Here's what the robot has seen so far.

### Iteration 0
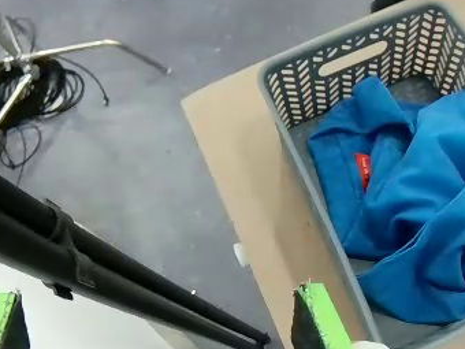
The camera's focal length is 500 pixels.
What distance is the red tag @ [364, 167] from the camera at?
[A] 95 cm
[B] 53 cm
[B]
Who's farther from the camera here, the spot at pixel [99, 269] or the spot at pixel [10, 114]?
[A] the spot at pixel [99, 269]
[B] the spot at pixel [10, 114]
[B]
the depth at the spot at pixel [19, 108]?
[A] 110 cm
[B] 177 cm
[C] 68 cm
[B]
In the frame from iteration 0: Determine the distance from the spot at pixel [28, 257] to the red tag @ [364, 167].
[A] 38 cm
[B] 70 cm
[A]

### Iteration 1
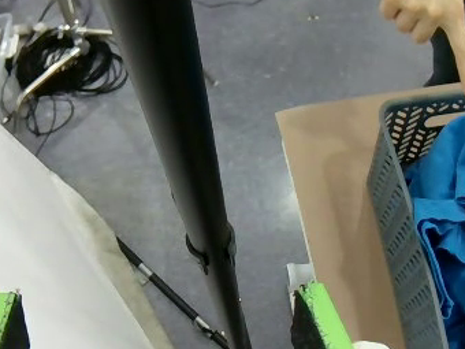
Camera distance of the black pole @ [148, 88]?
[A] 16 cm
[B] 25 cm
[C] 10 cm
[A]

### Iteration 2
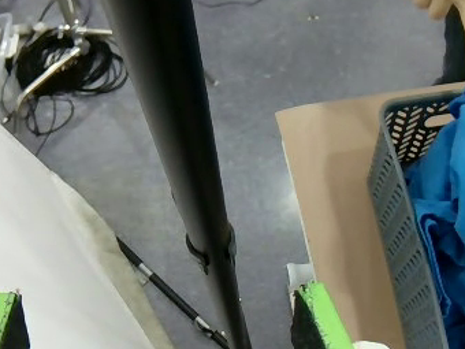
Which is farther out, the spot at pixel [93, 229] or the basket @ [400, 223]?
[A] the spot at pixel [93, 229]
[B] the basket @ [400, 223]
[A]
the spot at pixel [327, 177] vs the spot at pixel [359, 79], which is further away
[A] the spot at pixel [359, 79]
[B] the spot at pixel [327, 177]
[A]
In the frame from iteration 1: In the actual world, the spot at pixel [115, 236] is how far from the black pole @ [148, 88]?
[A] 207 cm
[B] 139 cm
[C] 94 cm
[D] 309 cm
[B]
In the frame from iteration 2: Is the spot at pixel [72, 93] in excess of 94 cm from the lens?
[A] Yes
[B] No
[A]
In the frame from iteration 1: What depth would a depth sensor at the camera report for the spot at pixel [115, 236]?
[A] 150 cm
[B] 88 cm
[A]
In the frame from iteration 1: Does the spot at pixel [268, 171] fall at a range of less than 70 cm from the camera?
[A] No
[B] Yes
[A]
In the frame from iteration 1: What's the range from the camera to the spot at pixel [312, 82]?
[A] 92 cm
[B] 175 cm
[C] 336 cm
[B]
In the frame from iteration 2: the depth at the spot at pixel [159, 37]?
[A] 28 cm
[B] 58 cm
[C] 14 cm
[C]
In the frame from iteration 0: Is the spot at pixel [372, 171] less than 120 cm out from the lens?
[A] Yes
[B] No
[A]
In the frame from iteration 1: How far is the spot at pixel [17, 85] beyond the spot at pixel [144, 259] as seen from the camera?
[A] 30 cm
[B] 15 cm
[A]
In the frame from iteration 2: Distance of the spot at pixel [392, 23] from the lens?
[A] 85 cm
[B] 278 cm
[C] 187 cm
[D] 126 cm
[C]
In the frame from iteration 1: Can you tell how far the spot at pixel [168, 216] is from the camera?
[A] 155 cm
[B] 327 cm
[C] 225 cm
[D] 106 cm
[A]
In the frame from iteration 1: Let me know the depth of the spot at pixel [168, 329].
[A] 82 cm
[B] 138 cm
[B]
